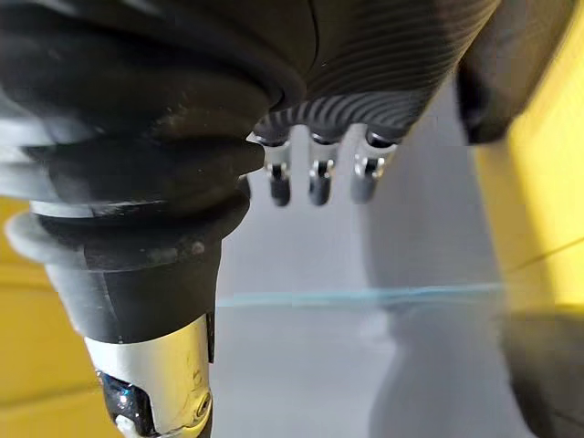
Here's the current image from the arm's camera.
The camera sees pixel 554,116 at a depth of 202 millimetres.
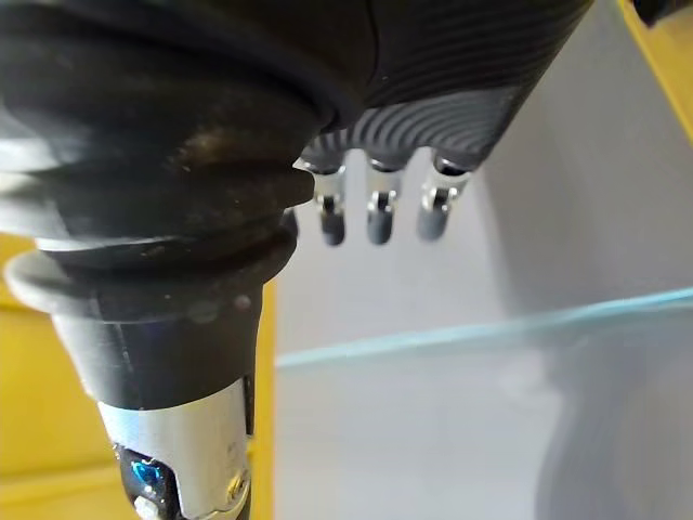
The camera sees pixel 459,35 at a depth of 79 millimetres.
